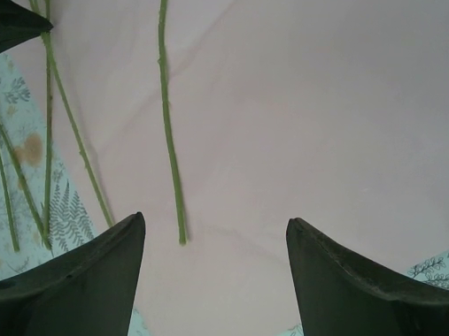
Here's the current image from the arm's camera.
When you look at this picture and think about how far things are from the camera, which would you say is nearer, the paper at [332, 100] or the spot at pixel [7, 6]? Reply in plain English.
The nearer one is the paper at [332, 100].
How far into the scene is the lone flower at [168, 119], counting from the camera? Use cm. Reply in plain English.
Its depth is about 35.1 cm.
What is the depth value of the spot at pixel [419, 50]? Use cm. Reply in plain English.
24.1 cm from the camera.
